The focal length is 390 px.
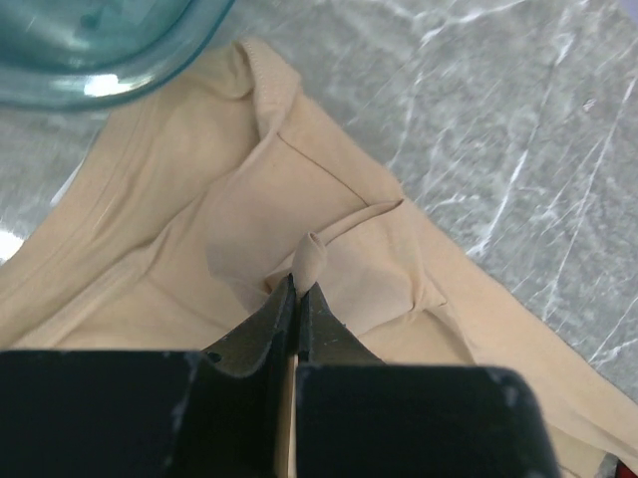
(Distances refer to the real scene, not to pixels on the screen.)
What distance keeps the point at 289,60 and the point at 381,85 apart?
72 millimetres

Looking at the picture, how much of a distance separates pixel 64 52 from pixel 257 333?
0.218 metres

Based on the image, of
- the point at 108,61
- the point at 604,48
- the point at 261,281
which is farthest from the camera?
the point at 604,48

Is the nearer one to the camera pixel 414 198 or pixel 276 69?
pixel 276 69

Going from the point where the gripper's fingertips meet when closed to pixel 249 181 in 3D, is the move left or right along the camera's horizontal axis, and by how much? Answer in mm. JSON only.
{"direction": "left", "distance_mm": 40}

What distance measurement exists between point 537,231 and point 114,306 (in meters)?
0.371

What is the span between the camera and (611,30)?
1.185 ft

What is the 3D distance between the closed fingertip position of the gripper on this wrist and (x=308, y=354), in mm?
71

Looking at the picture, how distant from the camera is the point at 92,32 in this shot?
217 millimetres

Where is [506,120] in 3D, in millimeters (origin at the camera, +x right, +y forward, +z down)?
(165, 337, -105)

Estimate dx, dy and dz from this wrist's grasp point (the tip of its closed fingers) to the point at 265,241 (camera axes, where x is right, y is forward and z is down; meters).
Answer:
(-0.030, 0.121, -0.018)

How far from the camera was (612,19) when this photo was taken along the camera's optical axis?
0.359 metres

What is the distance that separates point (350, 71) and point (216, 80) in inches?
3.71

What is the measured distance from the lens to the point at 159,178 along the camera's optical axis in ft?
0.806

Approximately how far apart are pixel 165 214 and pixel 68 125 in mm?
73

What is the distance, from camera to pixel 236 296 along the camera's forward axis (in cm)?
27.6

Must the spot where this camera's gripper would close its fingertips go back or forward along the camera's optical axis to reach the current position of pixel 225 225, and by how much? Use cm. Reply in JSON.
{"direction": "forward", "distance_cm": 11.2}

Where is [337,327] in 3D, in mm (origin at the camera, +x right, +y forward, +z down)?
(5, 96, 21)

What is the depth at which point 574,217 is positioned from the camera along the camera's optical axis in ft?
1.284

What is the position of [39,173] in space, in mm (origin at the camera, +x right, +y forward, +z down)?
(-161, 223, -39)

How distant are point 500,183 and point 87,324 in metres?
0.343

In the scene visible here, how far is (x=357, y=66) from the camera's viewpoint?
0.278m

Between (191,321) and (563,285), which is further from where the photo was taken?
(563,285)

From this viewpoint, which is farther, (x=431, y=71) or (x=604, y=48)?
(x=604, y=48)

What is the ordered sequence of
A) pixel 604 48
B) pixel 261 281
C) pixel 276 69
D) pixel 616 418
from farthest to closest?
pixel 616 418 > pixel 604 48 > pixel 261 281 > pixel 276 69

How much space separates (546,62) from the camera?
34.1cm

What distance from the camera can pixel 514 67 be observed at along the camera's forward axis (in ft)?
1.081
